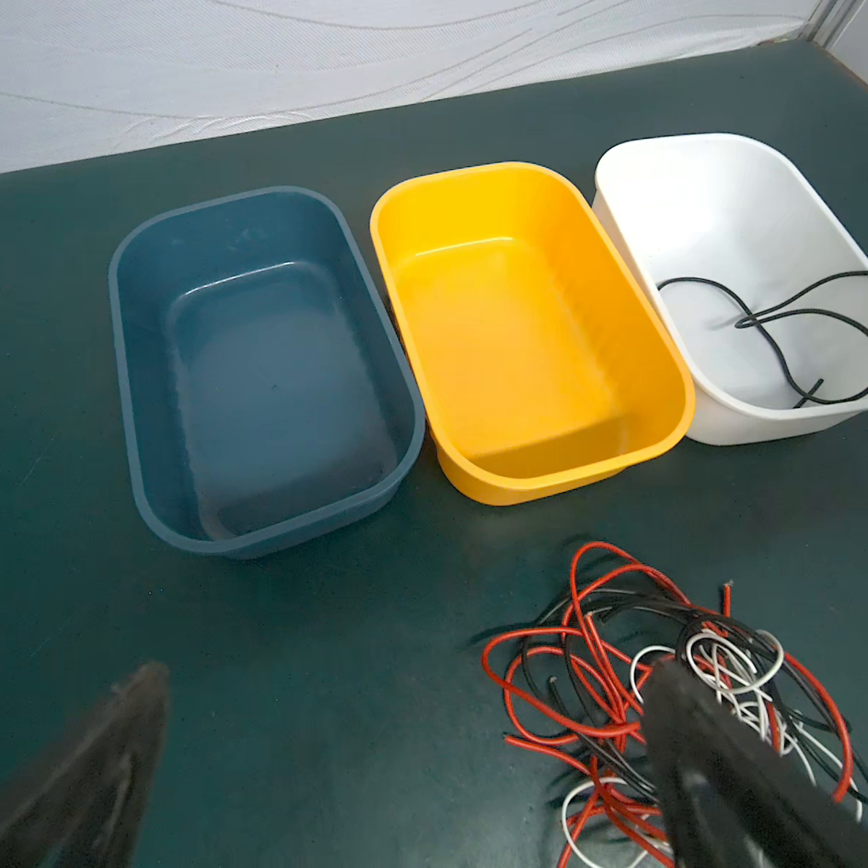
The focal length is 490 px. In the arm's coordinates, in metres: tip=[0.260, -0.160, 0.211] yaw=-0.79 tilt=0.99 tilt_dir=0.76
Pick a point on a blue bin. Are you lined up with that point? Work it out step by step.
Blue bin: pixel (271, 537)
Going straight down, the gripper lands at: (395, 710)
Offset right in the picture ≈ -0.064 m
Offset up in the picture ≈ 0.072 m
Picture right, in the arm's axes = (cos(yaw), sin(yaw)) = (cos(-0.79), sin(-0.79)) = (0.704, -0.710)
Picture up, in the arm's axes = (-sin(yaw), cos(yaw)) = (0.710, 0.704)
Move = offset right · picture right + offset up · picture up = -0.064 · (0.704, -0.710) + 0.072 · (0.710, 0.704) = (0.006, 0.096) m
New position = tip + move = (0.260, -0.160) + (0.006, 0.096) = (0.266, -0.064) m
Length of the move = √(0.006² + 0.096²) = 0.096 m
Lined up (within 0.02 m)? 0.096 ≥ 0.02, so no
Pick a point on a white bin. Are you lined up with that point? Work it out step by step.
White bin: pixel (767, 432)
Going straight down, the gripper lands at: (395, 710)
Offset right in the picture ≈ 0.240 m
Offset up in the picture ≈ 0.145 m
Picture right, in the arm's axes = (cos(yaw), sin(yaw)) = (cos(-0.79), sin(-0.79)) = (0.704, -0.710)
Picture up, in the arm's axes = (-sin(yaw), cos(yaw)) = (0.710, 0.704)
Move = offset right · picture right + offset up · picture up = 0.240 · (0.704, -0.710) + 0.145 · (0.710, 0.704) = (0.272, -0.068) m
New position = tip + move = (0.260, -0.160) + (0.272, -0.068) = (0.532, -0.228) m
Length of the move = √(0.272² + (-0.068)²) = 0.280 m
Lined up (within 0.02 m)? 0.280 ≥ 0.02, so no
